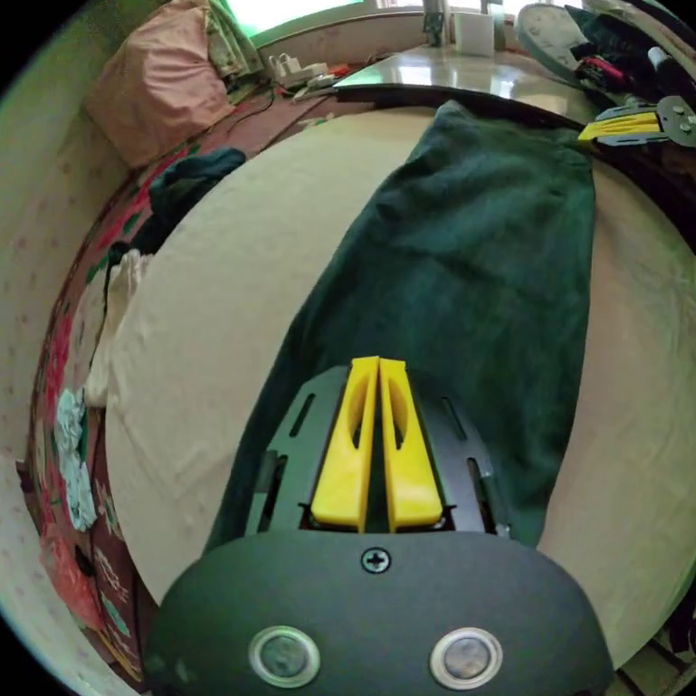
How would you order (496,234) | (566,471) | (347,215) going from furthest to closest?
(347,215) → (496,234) → (566,471)

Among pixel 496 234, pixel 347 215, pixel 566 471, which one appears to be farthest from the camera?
pixel 347 215

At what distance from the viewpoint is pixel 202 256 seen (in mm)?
435

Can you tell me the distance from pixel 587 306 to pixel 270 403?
398 millimetres

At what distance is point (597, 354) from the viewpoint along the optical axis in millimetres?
206

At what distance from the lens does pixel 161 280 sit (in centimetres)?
46.5

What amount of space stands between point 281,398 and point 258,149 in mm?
805

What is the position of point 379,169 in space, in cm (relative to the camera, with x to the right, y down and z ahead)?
(4.6, -30.8, 37.7)

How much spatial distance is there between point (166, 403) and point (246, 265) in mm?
260

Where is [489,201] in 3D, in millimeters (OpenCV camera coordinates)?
(191, -211, 289)

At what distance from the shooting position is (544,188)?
0.274m

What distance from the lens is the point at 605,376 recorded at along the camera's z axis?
196 millimetres

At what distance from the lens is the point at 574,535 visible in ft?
0.510

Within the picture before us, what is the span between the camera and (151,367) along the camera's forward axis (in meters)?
0.396

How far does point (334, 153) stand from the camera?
430 millimetres

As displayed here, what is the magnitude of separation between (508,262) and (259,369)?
33.6 cm

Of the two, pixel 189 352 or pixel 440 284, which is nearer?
pixel 440 284

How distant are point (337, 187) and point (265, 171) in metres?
0.219

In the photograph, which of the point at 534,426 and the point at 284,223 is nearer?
the point at 534,426

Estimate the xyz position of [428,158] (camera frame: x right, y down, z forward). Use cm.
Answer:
(11.7, -30.1, 32.6)

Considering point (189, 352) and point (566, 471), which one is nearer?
point (566, 471)

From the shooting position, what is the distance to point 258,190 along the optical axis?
0.452m

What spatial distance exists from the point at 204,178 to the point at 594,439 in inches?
36.63
